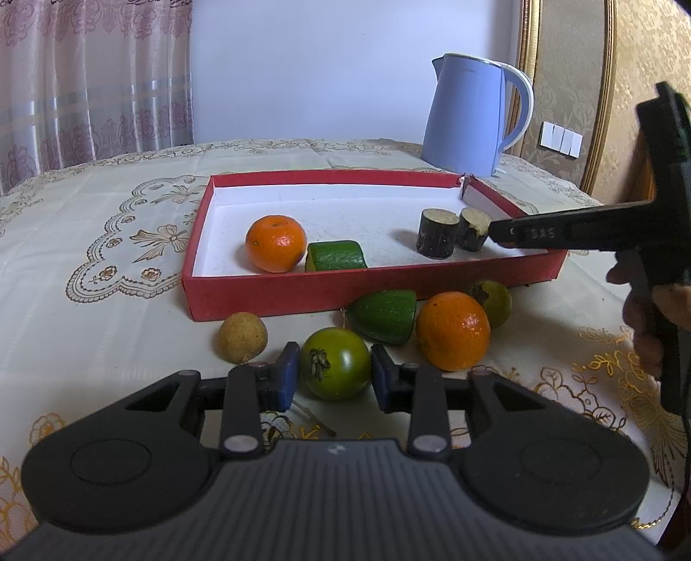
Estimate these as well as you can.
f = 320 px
- At what distance from the camera does the point at <389, 30> appear?
a. 888 millimetres b. 221 millimetres c. 558 millimetres d. 351 millimetres
- a.
- Which is farther from the spot the photo was taken from, the green tomato at <336, 363> or the point at <445, 189>?
a. the green tomato at <336, 363> b. the point at <445, 189>
- b.
- I need the actual distance from the green tomato at <336, 363> to the point at <383, 27>, not the on-screen one.
a. 1187 millimetres b. 1708 millimetres
- a.
- Which object lies further away from the lens, the point at <92, 342> or the point at <551, 90>?
a. the point at <551, 90> b. the point at <92, 342>
- a.
